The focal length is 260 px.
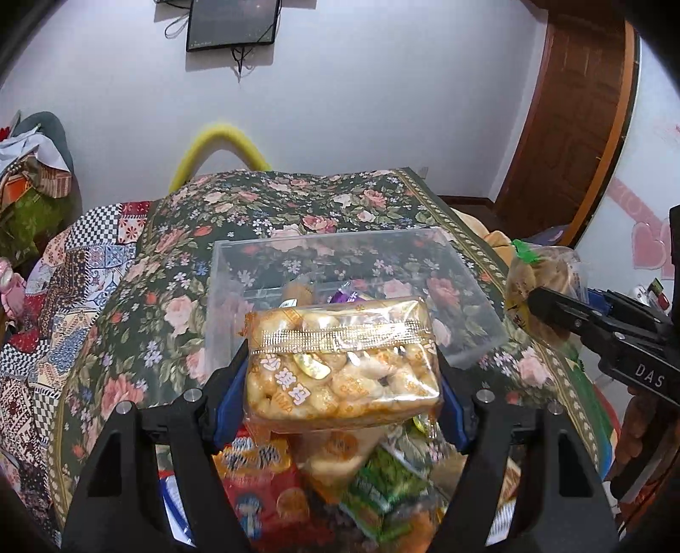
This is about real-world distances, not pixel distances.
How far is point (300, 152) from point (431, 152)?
864 millimetres

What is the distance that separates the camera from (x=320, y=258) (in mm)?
283

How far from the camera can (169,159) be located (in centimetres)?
100.2

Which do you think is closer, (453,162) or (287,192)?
(287,192)

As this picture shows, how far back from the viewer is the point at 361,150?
1375 millimetres

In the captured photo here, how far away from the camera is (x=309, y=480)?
0.454ft

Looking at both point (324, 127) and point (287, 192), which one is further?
point (324, 127)

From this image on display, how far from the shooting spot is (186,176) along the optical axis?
1092 millimetres

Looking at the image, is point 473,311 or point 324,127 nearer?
point 473,311

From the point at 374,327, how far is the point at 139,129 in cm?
141.1

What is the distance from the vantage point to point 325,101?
1.100m

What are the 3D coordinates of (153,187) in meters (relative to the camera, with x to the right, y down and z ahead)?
(-0.982, -0.458, 1.051)

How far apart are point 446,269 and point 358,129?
127.1 centimetres

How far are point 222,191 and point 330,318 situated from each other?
1.516ft

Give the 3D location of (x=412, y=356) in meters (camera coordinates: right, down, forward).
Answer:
(0.025, 0.029, 0.087)

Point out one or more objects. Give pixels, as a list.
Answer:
- clear plastic box (463, 298)
- wooden door (565, 111)

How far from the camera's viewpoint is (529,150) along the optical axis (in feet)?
4.795

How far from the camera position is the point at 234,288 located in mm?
263
